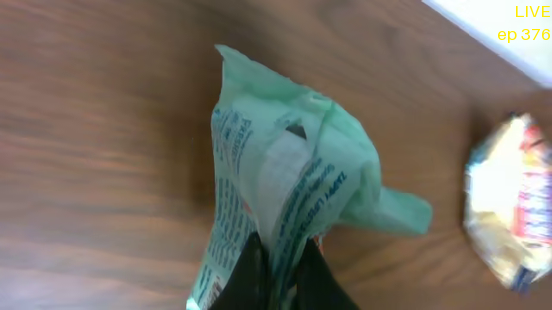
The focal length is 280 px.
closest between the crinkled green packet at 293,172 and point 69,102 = crinkled green packet at 293,172
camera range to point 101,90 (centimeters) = 17.7
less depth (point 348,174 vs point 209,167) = point 348,174
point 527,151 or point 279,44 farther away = point 527,151
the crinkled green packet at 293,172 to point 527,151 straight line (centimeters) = 40.7
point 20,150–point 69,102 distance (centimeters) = 3.6
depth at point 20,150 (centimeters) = 15.5
